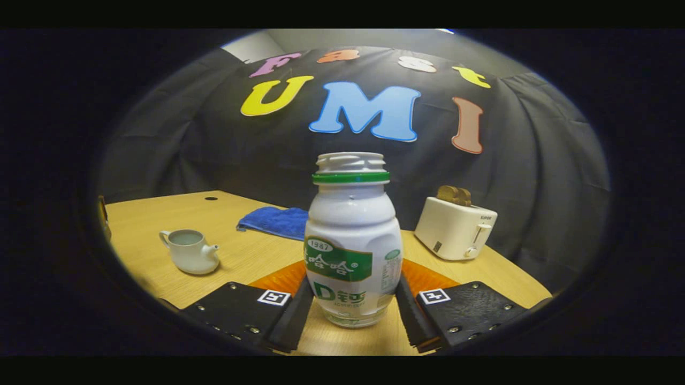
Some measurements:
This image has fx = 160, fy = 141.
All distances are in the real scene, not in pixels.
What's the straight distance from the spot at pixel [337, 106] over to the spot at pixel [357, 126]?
They're about 117mm apart.
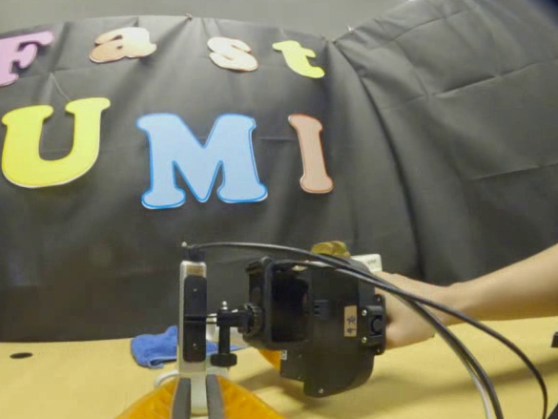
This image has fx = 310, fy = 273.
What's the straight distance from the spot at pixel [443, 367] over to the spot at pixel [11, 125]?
They're about 1190mm apart.
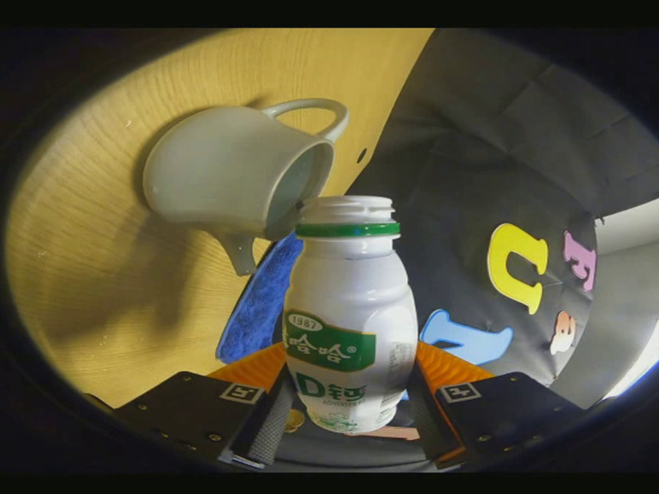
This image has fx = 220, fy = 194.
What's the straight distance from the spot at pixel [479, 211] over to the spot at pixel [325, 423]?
They're about 725mm apart.
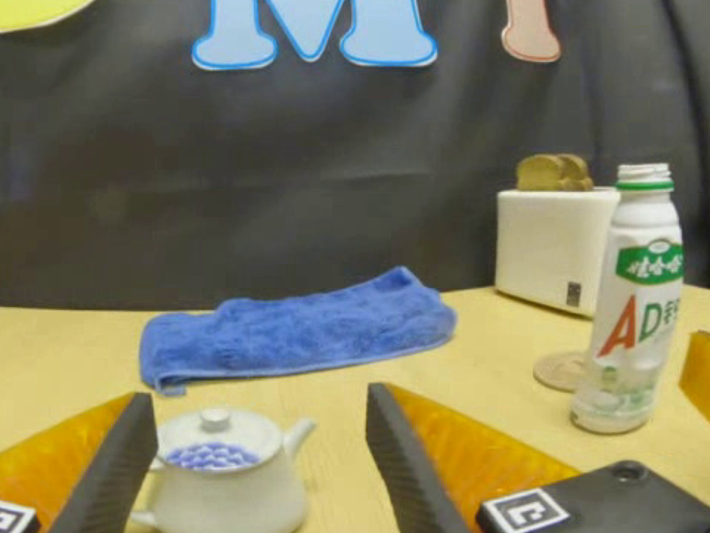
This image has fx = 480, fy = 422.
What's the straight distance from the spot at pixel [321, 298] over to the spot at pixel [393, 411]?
They're about 480mm apart.
